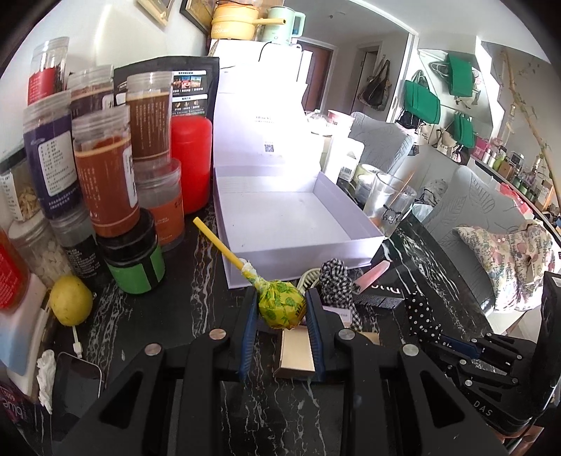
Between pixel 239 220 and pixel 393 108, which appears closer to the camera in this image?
pixel 239 220

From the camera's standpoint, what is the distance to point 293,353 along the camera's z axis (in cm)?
16.3

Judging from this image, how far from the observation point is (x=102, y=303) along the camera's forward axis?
0.185 metres

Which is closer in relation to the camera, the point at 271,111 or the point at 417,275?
the point at 417,275

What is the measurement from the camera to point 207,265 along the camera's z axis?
27.0 centimetres

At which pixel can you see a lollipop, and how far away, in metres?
(281, 309), 0.104 metres

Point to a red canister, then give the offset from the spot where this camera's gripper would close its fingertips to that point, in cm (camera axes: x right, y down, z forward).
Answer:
[191,161], offset (-12.9, -14.7, 15.3)

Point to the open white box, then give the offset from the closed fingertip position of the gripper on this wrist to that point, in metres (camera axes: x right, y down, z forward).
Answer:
(288, 217), offset (0.015, -0.071, 0.250)

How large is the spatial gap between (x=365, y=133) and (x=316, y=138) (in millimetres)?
527

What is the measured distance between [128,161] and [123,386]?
0.587 feet

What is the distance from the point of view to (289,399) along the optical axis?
16.0cm

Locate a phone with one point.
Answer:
(75, 382)

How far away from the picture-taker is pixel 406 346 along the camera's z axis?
2.59 inches

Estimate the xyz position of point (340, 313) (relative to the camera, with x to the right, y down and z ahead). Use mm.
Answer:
(58, 71, 188)

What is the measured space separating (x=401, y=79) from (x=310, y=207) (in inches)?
79.36

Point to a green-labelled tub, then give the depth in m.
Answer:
[137,267], 0.186 m

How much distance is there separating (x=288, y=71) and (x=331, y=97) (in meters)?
2.764

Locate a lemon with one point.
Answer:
[72, 300]

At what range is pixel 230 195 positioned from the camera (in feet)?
1.314

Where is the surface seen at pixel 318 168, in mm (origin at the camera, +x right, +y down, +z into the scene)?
(85, -148, 441)

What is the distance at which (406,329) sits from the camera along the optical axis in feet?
0.779

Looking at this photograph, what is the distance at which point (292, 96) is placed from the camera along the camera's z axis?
47.0 centimetres

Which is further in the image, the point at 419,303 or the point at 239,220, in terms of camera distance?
the point at 239,220
